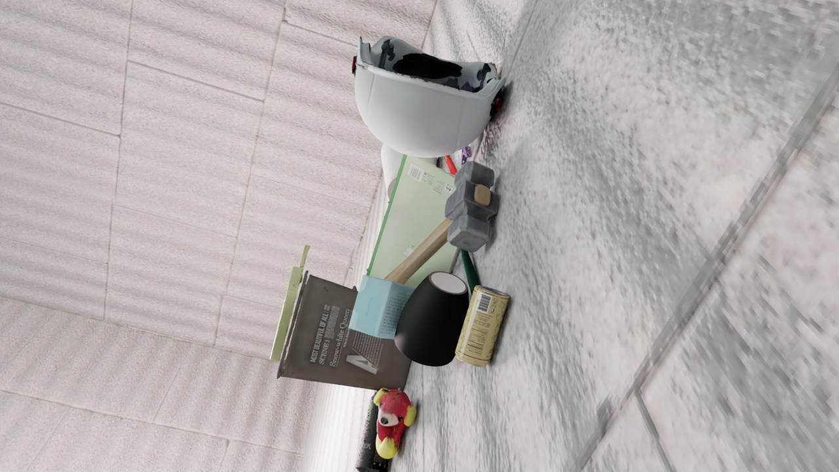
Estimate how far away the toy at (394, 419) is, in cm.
94.2
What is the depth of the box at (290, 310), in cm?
111.4
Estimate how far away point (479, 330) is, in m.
0.619
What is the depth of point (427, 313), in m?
0.732
